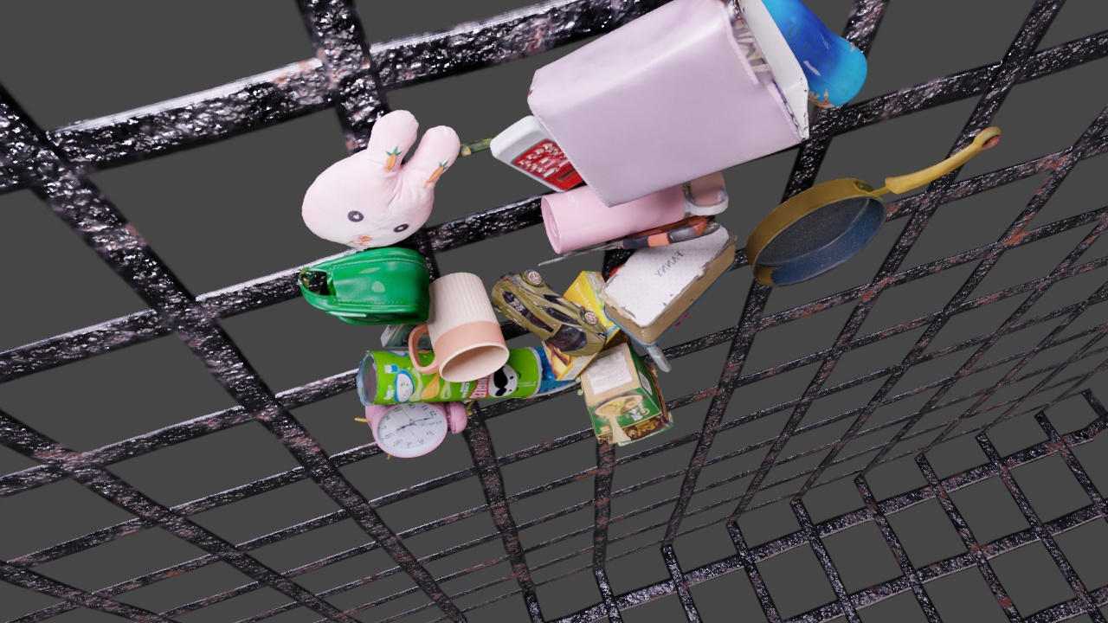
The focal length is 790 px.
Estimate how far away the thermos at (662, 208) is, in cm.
87.1
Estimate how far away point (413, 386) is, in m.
1.004
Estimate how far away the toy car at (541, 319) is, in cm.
98.9
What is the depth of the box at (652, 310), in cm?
110.4
